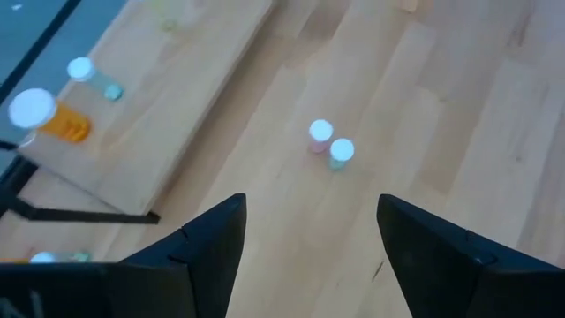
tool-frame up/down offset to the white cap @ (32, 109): up by 0.5 centimetres
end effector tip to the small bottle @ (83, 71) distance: 33.8 centimetres
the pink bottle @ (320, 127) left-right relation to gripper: right
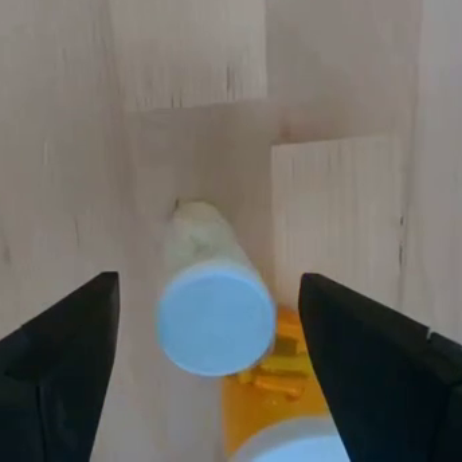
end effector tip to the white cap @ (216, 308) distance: 1.8 centimetres
